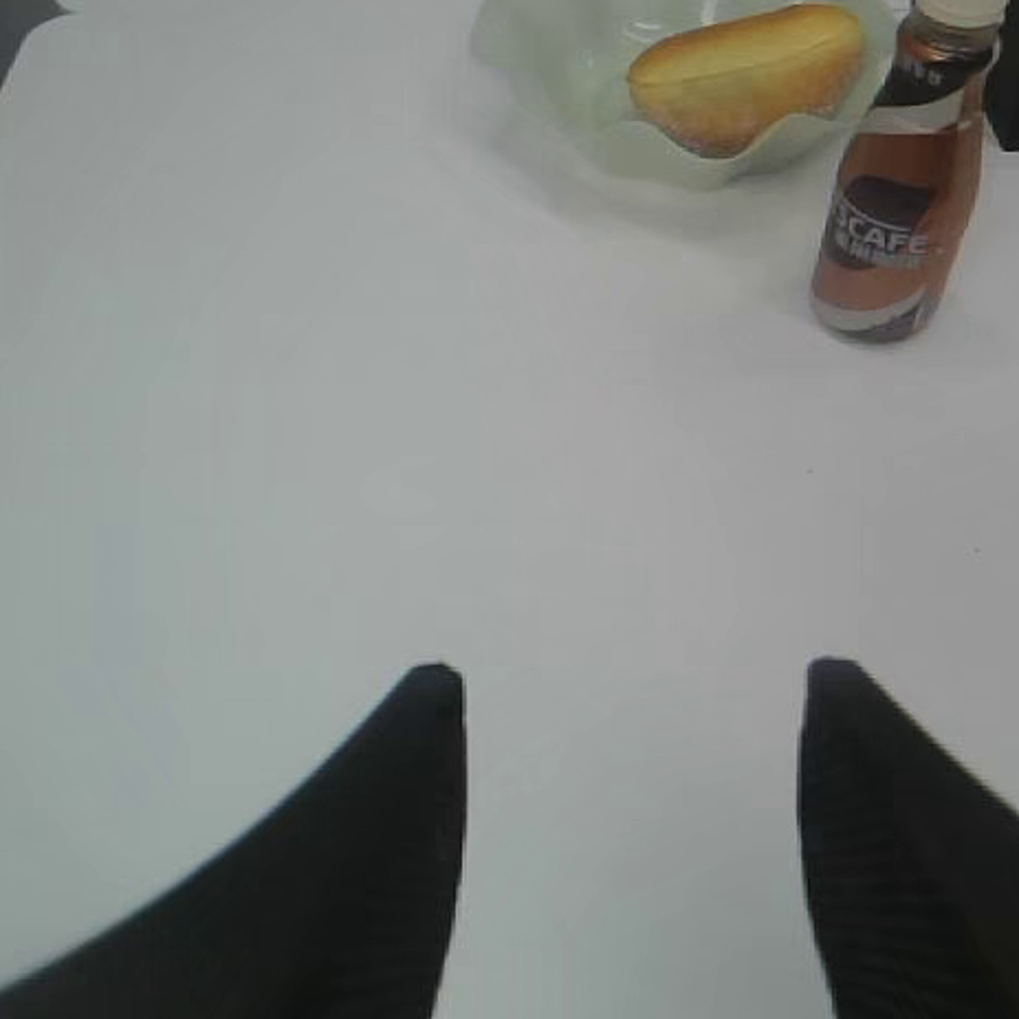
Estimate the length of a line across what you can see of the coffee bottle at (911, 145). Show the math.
Real span ≈ 4.8 cm
Opposite edges: (859, 132), (979, 162)
Apparent span = √((979 − 859)² + (162 − 132)²) = 124 px
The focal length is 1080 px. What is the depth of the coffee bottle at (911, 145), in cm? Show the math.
Depth = focal length × real span ÷ apparent span = 1080 × 4.8 ÷ 124 = 41.8 cm
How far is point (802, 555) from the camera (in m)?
0.419
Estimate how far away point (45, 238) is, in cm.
51.9
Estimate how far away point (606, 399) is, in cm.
46.6
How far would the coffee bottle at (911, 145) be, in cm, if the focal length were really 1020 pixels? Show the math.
Depth = focal length × real span ÷ apparent span = 1020 × 4.8 ÷ 124 = 39.5 cm
